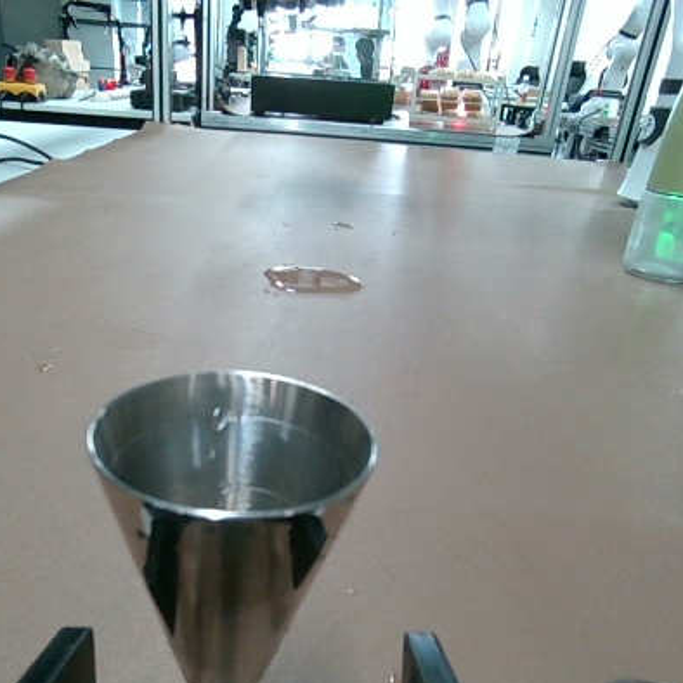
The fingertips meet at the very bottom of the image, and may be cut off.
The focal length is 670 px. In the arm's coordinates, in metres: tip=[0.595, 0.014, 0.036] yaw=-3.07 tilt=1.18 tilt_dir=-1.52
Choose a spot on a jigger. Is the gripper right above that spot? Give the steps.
Jigger: pixel (236, 468)
Where the gripper would land: (247, 677)
Offset right in the image ≈ -0.003 m
Offset up in the image ≈ -0.004 m
Image right, in the arm's axes = (cos(yaw), sin(yaw)) = (cos(-3.07), sin(-3.07)) = (-0.997, -0.072)
Image up, in the arm's axes = (-sin(yaw), cos(yaw)) = (0.072, -0.997)
Move = offset right * image right + offset up * image up = -0.003 * (-0.997, -0.072) + (-0.004) * (0.072, -0.997) = (0.003, 0.004) m
New position = tip + move = (0.595, 0.014) + (0.003, 0.004) = (0.598, 0.018) m
Distance to move = sqrt(0.003^2 + 0.004^2) = 0.005 m
Lined up (within 0.02 m)? 0.005 < 0.02, so yes
